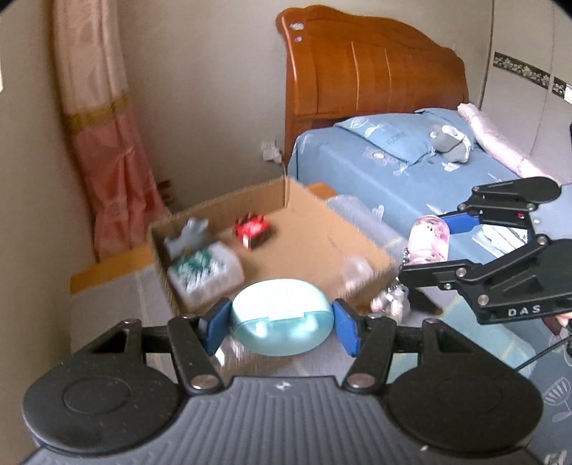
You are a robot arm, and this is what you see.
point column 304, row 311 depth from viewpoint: 0.13 meters
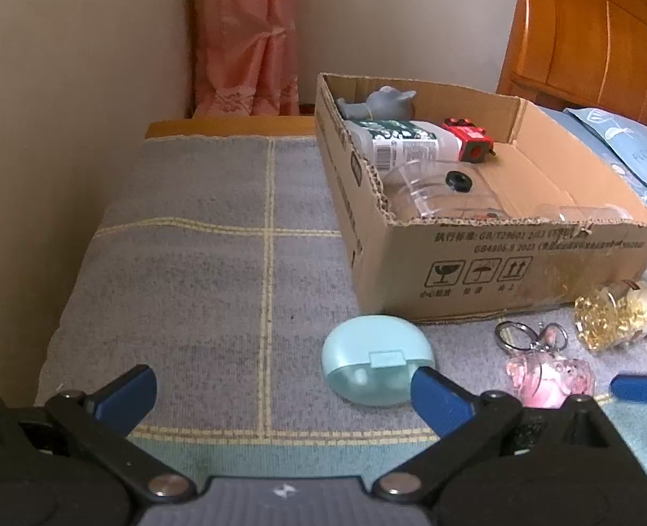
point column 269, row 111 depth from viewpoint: 0.86 meters
